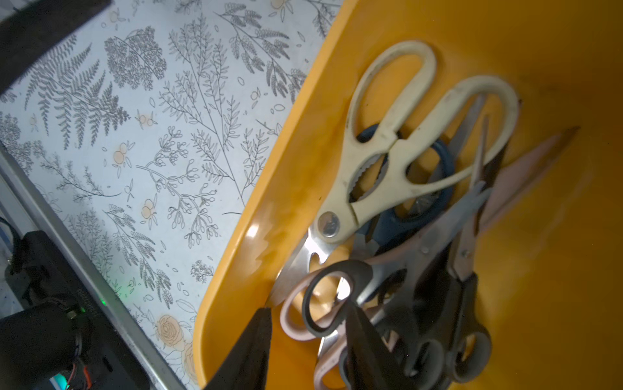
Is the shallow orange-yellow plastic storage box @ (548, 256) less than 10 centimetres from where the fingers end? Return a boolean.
False
